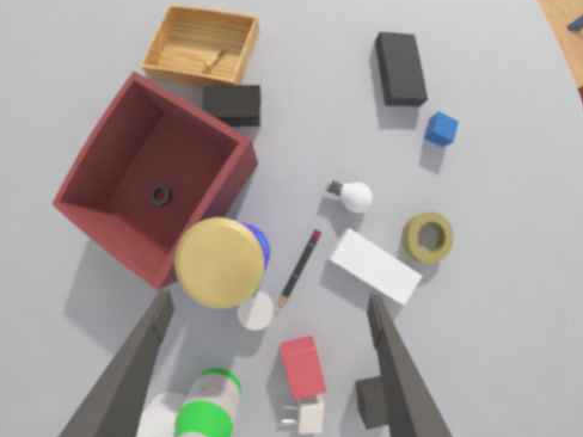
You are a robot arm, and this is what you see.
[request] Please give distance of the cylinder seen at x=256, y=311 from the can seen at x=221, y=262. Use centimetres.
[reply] 12.0 cm
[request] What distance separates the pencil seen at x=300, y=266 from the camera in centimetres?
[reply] 31.0 cm
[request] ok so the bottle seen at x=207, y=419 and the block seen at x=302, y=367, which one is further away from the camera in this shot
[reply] the block
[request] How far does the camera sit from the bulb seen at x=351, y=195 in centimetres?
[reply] 29.7 cm
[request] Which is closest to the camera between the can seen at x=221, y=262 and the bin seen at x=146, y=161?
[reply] the can
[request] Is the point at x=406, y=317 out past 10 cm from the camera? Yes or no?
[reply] yes
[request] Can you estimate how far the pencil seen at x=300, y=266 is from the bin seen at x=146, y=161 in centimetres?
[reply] 18.8 cm
